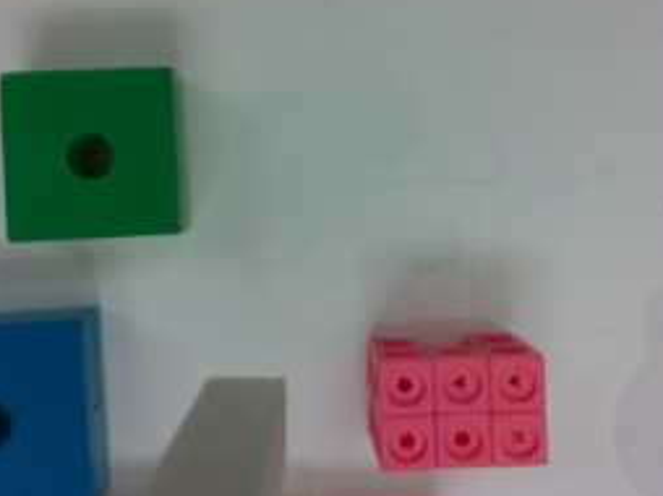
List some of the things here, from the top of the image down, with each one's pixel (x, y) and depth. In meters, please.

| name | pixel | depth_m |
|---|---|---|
| green cube | [90, 155] | 0.299 |
| pink snap cube block | [497, 338] | 0.313 |
| pink snap cube block | [515, 372] | 0.286 |
| pink snap cube block | [460, 374] | 0.285 |
| pink snap cube block | [400, 377] | 0.283 |
| pink snap cube block | [520, 439] | 0.289 |
| pink snap cube block | [463, 439] | 0.289 |
| pink snap cube block | [403, 445] | 0.288 |

